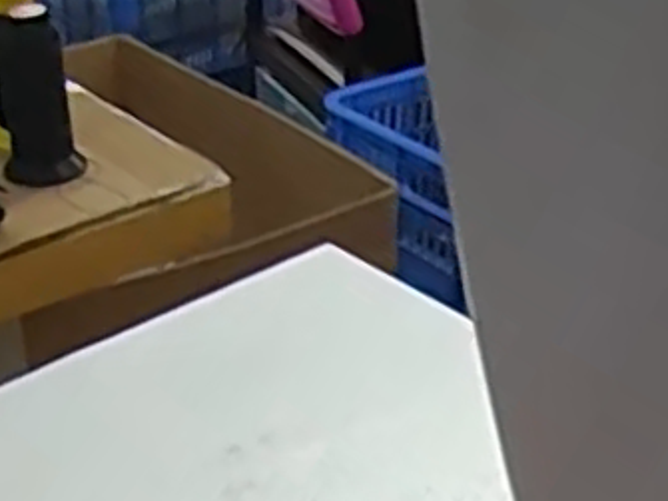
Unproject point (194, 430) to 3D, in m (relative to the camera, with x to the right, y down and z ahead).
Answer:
(-0.074, 0.094, 0.644)

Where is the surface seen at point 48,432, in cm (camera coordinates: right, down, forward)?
(-14.8, 9.4, 62.7)

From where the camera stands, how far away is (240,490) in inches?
24.20

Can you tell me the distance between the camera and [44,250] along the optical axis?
804 millimetres

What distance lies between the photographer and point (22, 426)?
63.1cm

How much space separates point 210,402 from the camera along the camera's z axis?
669 millimetres

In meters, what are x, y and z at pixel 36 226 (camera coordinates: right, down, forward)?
(-0.199, -0.016, 0.806)

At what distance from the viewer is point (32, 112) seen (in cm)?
85.3

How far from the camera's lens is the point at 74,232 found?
81.7cm

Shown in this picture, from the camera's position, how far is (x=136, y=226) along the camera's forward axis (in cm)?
85.0

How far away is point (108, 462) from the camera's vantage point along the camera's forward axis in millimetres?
610

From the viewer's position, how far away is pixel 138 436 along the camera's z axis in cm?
63.1
